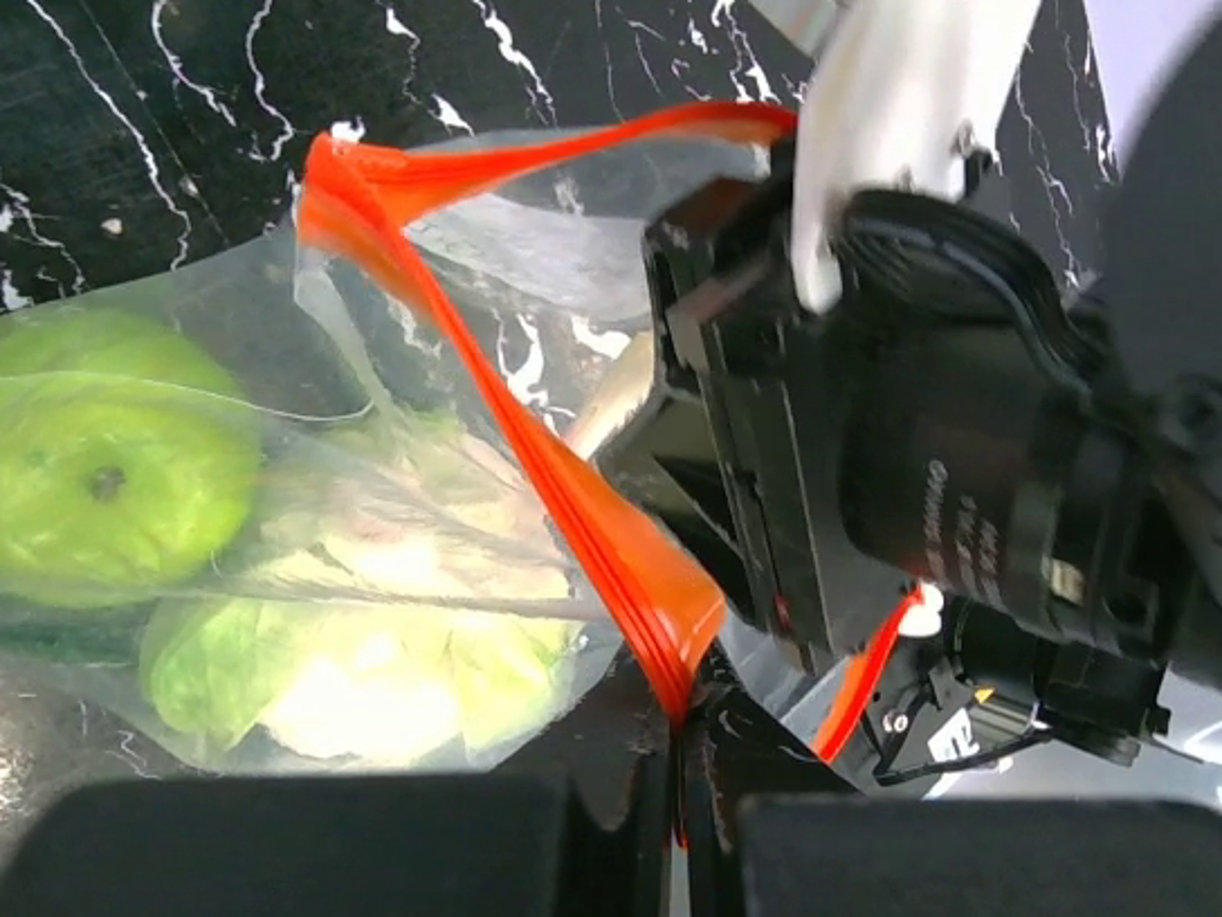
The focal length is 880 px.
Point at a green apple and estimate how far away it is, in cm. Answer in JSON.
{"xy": [115, 437], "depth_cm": 27.9}
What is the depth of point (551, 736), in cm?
9.2
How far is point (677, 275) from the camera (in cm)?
14.5
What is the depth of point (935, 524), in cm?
14.5
